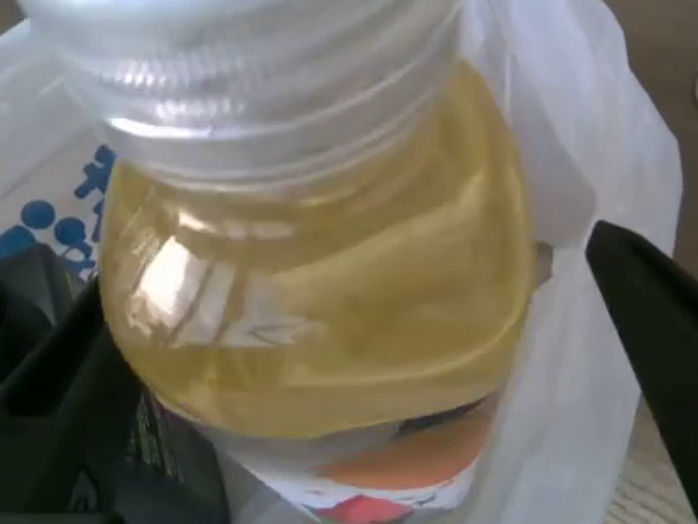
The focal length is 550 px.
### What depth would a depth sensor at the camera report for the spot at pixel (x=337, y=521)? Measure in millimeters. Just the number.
167

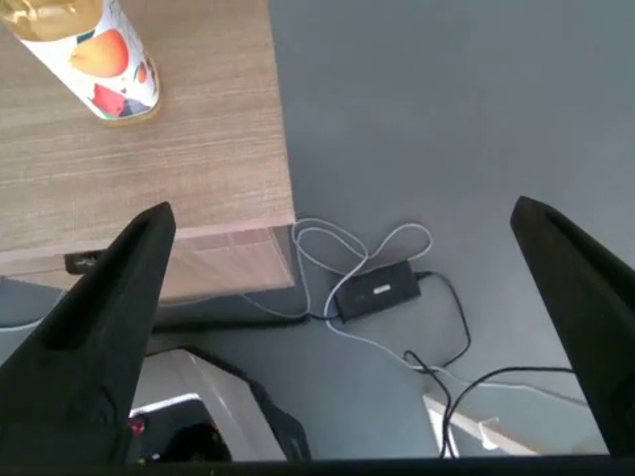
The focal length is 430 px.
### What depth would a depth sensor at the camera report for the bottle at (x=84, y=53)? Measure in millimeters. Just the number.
285

